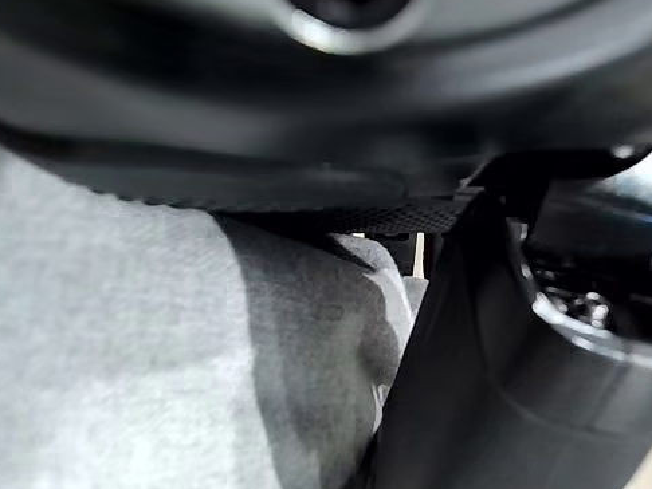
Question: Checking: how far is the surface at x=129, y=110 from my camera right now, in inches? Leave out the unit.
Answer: 2

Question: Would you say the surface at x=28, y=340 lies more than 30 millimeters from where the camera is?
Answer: yes

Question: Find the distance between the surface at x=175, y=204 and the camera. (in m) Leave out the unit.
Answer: 0.08

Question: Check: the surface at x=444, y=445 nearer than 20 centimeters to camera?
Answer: yes

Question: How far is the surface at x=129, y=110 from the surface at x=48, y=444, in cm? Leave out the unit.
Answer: 5

